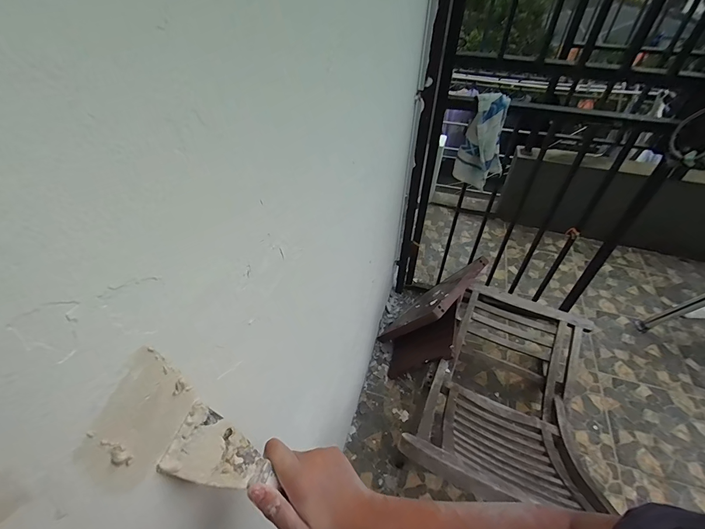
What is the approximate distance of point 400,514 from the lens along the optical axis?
0.341 m

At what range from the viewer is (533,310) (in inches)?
62.10

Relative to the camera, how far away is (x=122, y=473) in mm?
224

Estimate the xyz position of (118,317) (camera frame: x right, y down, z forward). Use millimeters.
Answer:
(-132, 30, 197)

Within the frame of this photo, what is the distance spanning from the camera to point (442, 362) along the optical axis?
139.0cm

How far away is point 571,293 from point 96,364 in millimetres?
2397

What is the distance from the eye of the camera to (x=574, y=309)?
208.9 centimetres

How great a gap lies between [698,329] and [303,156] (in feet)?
7.756

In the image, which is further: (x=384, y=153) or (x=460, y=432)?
(x=384, y=153)

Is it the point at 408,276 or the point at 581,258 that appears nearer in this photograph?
the point at 408,276

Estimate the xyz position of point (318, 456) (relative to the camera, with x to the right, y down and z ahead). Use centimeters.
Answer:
(-3.3, 18.7, 33.9)

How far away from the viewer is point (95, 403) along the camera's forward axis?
193 mm

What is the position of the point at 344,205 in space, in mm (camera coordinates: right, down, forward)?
(-45, -316, 1857)

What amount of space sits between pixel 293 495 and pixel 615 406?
6.197 ft

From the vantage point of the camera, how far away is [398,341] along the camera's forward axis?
5.768 feet

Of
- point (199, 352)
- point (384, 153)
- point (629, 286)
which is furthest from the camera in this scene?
point (629, 286)

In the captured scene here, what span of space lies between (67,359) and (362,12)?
5.152 ft

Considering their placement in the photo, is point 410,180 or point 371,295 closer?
point 410,180

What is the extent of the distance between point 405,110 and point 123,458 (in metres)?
1.427

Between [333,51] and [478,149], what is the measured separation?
765 millimetres

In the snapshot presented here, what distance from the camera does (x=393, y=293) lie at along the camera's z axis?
204.5cm

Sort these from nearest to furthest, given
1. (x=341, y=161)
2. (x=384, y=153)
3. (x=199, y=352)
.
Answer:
(x=199, y=352), (x=384, y=153), (x=341, y=161)

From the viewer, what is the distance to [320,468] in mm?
332
